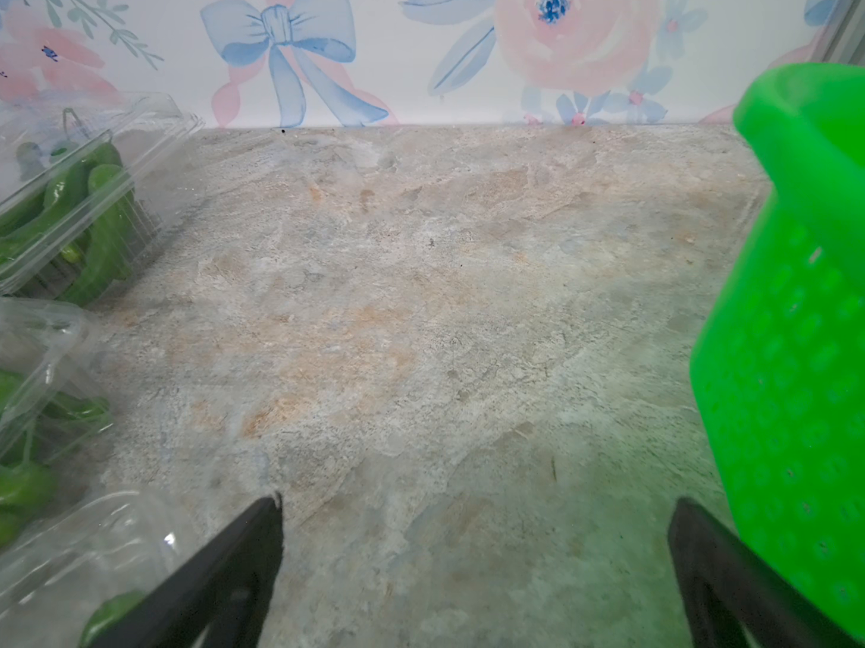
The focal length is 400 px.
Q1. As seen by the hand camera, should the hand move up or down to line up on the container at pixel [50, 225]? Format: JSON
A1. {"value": "up"}

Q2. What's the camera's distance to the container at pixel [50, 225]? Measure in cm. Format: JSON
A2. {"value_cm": 21.2}

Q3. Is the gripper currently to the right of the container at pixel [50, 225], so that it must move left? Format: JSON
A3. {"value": true}

